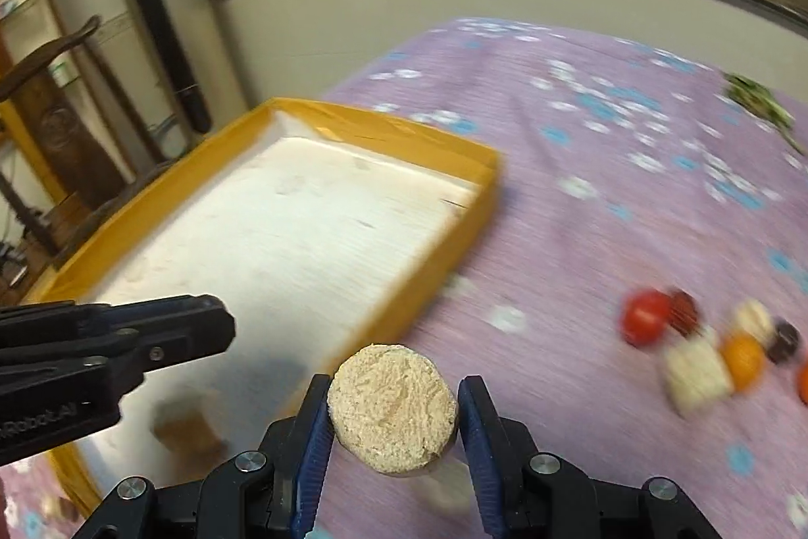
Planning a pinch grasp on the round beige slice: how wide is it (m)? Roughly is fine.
0.03 meters
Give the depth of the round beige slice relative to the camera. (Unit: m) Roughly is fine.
0.10 meters
